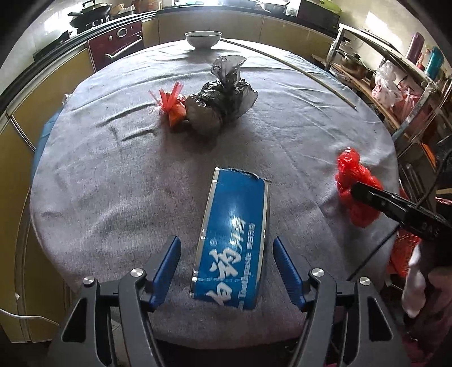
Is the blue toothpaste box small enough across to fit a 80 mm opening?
yep
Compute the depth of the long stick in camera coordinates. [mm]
388
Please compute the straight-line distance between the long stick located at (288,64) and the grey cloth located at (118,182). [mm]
535
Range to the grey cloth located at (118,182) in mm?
170
